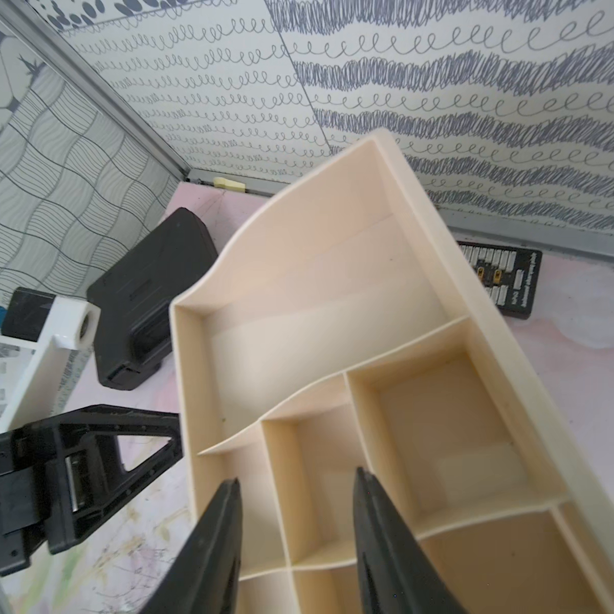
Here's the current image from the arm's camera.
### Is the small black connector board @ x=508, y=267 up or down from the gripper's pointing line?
down

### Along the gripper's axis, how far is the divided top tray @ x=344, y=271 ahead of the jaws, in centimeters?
12.1 cm

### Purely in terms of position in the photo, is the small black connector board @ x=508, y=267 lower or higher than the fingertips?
higher

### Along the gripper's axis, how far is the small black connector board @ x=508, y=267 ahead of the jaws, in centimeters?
27.7 cm

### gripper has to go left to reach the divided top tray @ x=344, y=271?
no

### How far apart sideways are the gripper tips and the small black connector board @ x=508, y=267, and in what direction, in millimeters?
223 mm to the right

